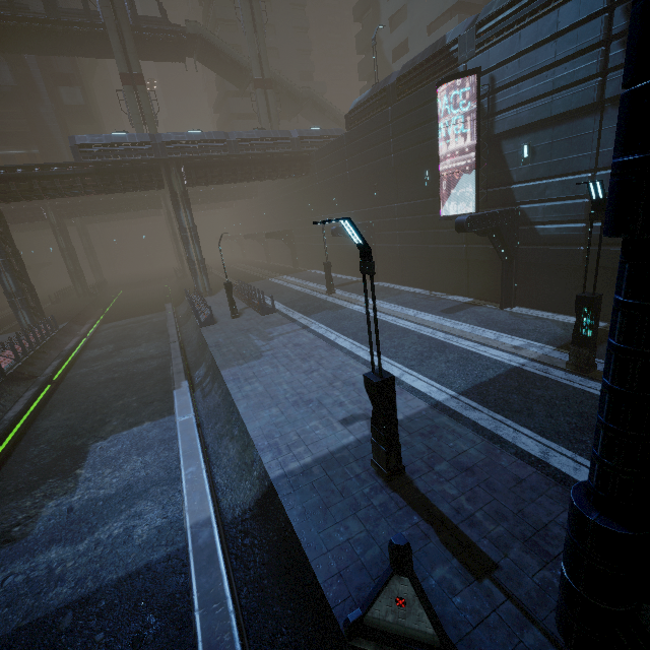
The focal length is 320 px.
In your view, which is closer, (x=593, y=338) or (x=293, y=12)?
(x=593, y=338)

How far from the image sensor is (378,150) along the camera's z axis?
76.1 feet

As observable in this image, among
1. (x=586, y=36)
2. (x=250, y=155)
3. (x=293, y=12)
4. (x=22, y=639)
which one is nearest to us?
(x=22, y=639)

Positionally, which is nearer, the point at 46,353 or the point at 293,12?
the point at 46,353

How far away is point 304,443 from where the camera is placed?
8836 millimetres

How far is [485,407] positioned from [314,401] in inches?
204

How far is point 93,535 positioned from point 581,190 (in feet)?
65.4

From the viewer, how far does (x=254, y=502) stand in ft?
26.3

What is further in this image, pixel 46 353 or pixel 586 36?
pixel 46 353

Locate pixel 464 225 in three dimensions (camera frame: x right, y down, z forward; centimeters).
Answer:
(604, -428, 1405)

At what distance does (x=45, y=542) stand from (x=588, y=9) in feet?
77.3

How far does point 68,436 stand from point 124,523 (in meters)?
6.71

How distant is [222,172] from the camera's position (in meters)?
29.3

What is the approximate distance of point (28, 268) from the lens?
53.6m

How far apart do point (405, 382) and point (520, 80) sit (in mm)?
14123

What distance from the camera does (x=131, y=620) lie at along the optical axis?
6.26 m

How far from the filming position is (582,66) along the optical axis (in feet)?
39.4

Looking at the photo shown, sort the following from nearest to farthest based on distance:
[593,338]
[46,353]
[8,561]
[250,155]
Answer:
[8,561]
[593,338]
[46,353]
[250,155]

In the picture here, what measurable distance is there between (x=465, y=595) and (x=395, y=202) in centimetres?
2295

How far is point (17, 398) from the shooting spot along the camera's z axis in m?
16.5

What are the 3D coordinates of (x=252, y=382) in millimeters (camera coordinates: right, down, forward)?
(-2852, 2254, 12766)

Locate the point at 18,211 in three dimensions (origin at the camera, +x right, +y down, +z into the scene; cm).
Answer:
(-3645, -1348, 3869)

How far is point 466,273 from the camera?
19.3 meters
